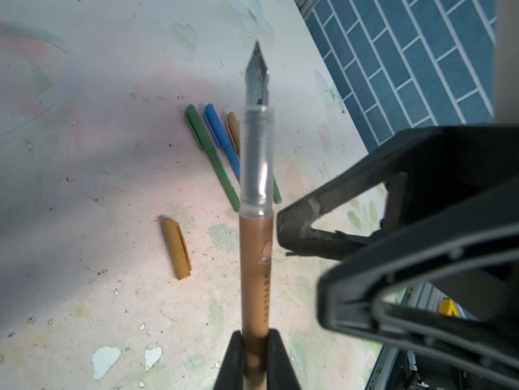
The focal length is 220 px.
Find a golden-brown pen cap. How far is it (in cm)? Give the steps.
Location: (172, 230)
Opposite edges: (168, 219), (185, 277)
Span in pixels = √((185 - 168)² + (277 - 219)²) = 60 px
True span ≈ 5.7 cm
Depth = focal length × true span / span in pixels = 220 × 5.7 / 60 = 20.9 cm
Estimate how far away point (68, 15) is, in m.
0.224
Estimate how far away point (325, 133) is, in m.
0.455
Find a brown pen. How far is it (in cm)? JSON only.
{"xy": [252, 333], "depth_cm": 8.1}
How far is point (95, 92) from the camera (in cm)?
21.7
